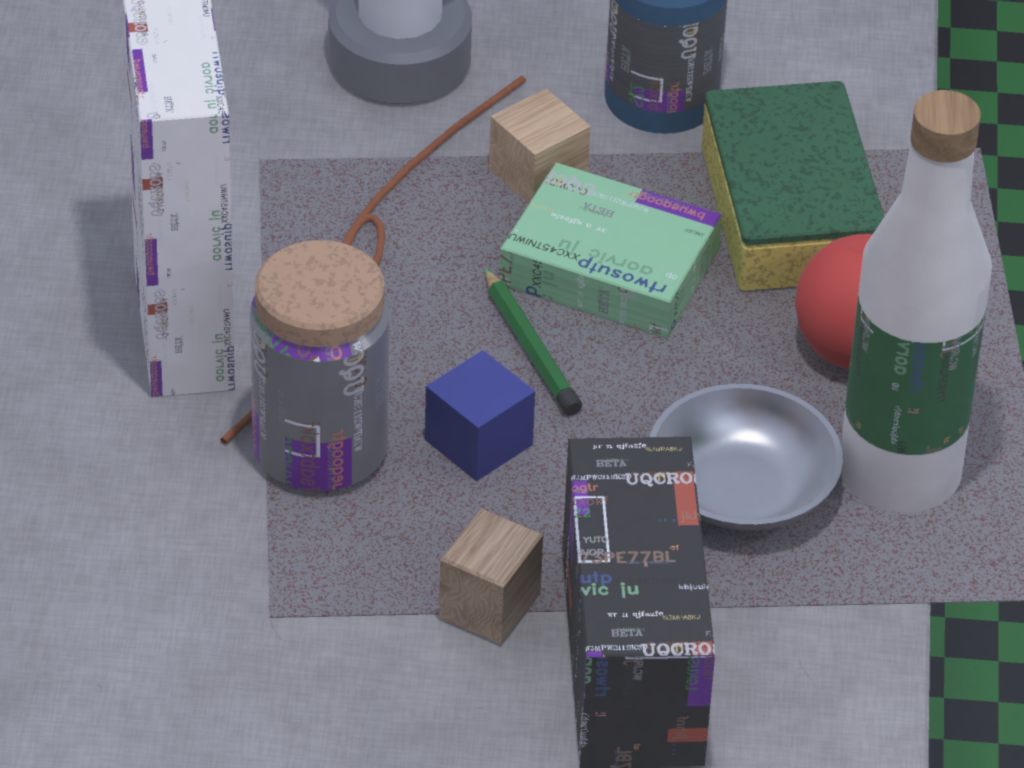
Depth of the sponge @ (786, 176) from the viewer? Use metres. No need to be exact. Tell me briefly.
2.2 meters.

From where this photo was taken, how far away is the box @ (180, 194)? Use metres. No need to be exact. Tell me briefly.
Roughly 2.1 meters from the viewpoint.

What's the camera depth reading for the spot at pixel (778, 185)? Use metres. No need to be exact. Tell me briefly.
It's 2.2 meters away.

What is the distance between the camera and the spot at pixel (997, 6)? Use metres. No need to be exact. Tell me briefly.
It's about 3.8 meters away.

Estimate the camera's range to the spot at pixel (594, 668). Use metres. No need to be exact. Tell me briefly.
It's 2.0 meters away.

What distance separates the spot at pixel (779, 360) from the camera? Use metres. No need to be exact. Tell me briefly.
Roughly 2.2 meters.

The bowl @ (755, 454) — depth? Use metres. No need to be exact. Tell me briefly.
That's 2.1 meters.

Guess how far the pencil @ (534, 345) is from the lens. Use metres. No need to be exact. Tell me briefly.
Depth: 2.2 meters.

